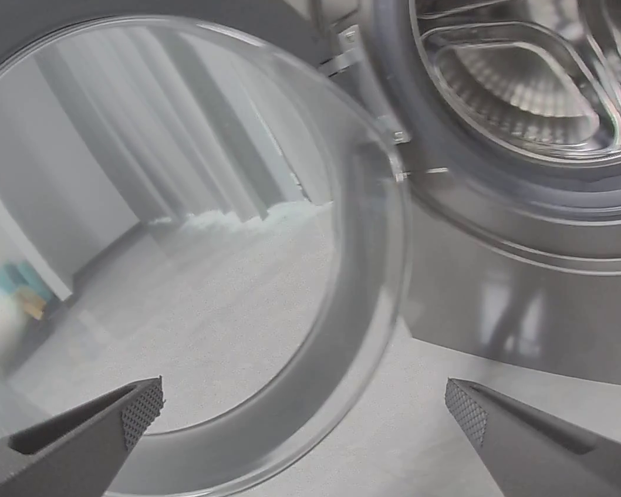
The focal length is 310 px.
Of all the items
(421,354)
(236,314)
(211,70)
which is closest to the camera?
(421,354)

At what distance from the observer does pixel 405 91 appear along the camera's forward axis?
0.275 meters

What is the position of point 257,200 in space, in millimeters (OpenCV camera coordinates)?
(-241, -218, 1380)

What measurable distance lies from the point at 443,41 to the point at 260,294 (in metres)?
0.875

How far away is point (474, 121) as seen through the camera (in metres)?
0.314

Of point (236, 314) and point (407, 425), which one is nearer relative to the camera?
point (407, 425)

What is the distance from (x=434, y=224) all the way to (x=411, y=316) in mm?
226

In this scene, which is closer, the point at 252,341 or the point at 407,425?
the point at 407,425

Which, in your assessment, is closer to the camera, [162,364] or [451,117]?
[451,117]

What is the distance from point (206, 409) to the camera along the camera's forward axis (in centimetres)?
68.8

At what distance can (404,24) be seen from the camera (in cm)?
23.7

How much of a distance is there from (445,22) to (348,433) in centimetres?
72.6

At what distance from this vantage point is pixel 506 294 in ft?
1.155

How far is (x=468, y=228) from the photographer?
0.332 metres

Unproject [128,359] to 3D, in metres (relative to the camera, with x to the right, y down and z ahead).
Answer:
(-0.702, 0.442, 1.043)

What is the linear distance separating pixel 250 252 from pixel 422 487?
1.105m

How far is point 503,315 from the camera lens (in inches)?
14.87

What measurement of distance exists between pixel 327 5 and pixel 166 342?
3.713ft

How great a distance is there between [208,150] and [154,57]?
18.94 inches

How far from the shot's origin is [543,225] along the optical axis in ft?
0.870

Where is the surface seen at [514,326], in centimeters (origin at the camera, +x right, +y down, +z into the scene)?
(28.4, 11.2, 37.7)

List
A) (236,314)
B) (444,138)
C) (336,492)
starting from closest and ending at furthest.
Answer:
(444,138)
(336,492)
(236,314)

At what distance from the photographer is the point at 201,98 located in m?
1.148
